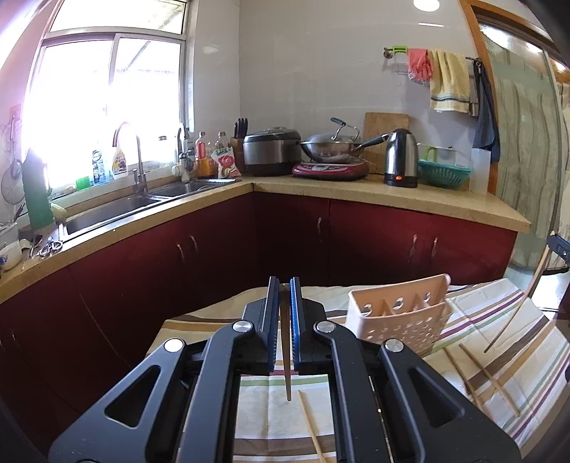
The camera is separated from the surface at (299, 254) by 95.0 cm.
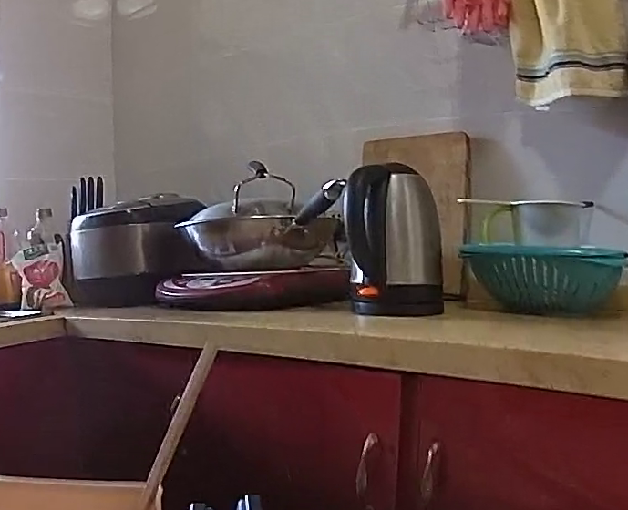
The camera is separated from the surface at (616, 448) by 50.5 cm.
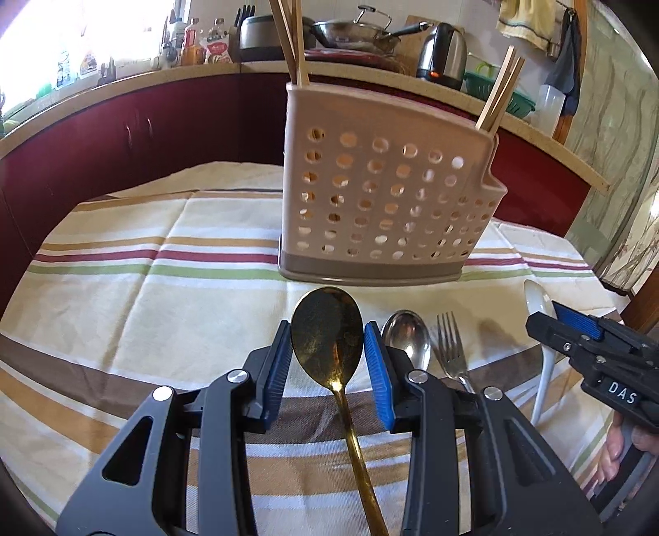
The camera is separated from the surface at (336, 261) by 20.4 cm.
